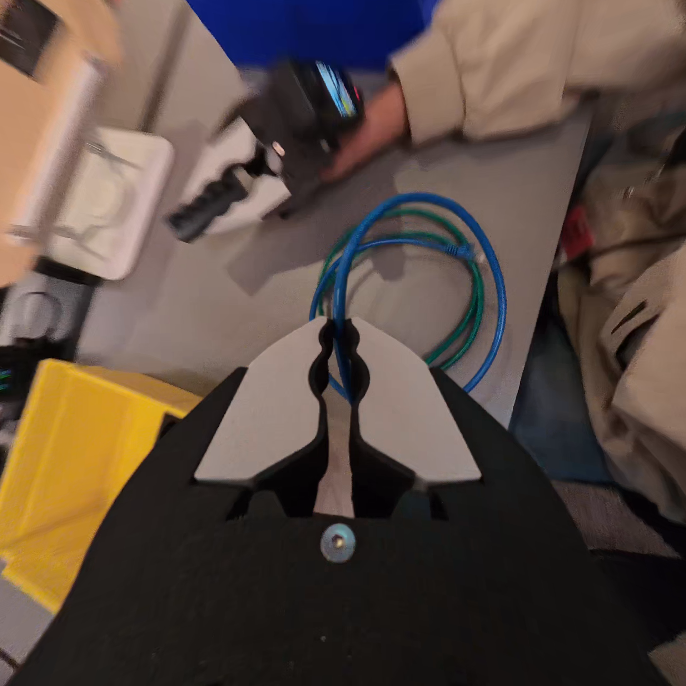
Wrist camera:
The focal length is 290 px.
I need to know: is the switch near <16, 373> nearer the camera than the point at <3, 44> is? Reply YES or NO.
NO
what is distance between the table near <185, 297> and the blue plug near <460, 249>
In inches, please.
13.9 inches
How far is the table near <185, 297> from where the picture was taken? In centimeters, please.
39.5 centimeters
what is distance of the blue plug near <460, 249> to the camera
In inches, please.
11.8 inches
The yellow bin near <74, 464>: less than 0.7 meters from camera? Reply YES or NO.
YES
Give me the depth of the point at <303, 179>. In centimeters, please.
27.6 centimeters
